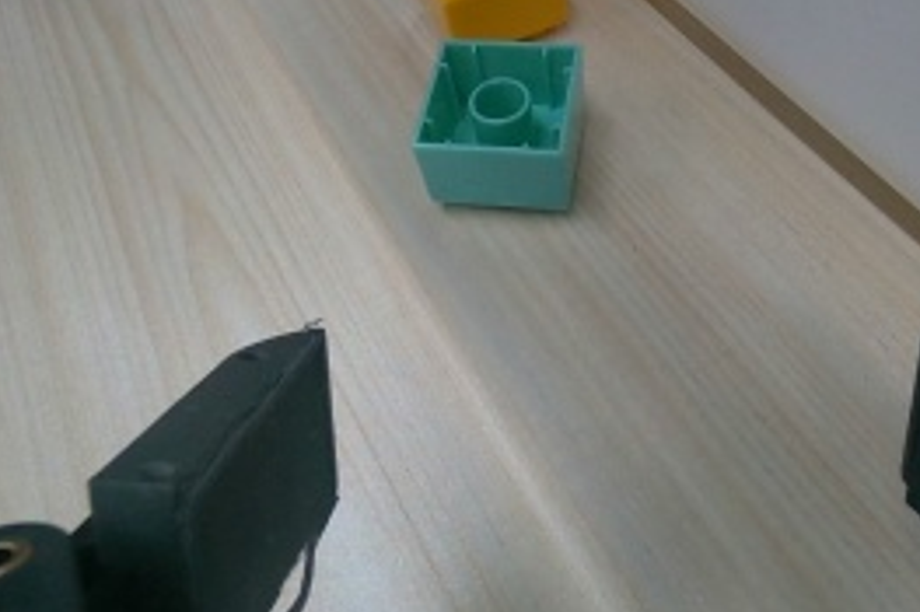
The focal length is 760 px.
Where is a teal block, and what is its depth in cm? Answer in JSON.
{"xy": [498, 134], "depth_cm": 16.1}
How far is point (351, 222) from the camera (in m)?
0.176
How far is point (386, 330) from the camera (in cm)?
16.1
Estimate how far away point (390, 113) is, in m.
0.191
